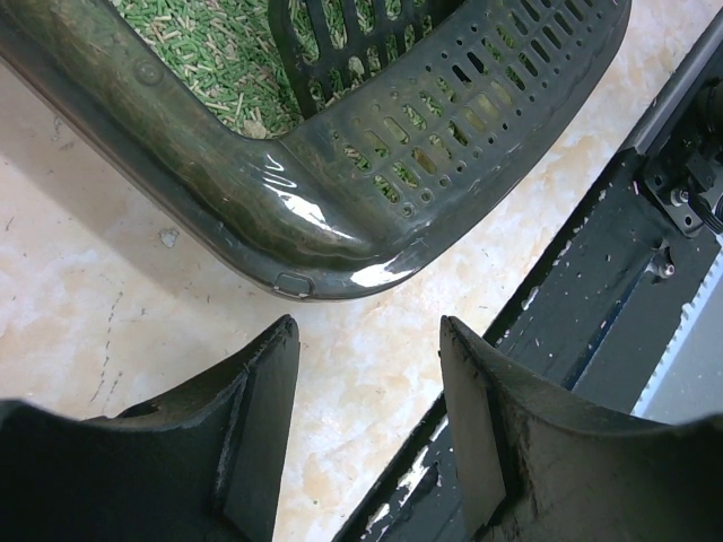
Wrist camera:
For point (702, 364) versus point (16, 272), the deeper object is point (702, 364).
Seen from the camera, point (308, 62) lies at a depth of 20.1 centimeters.
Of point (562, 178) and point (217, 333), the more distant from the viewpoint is point (562, 178).
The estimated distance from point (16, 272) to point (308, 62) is 15.5 centimeters.
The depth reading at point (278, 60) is 20.4 centimeters.
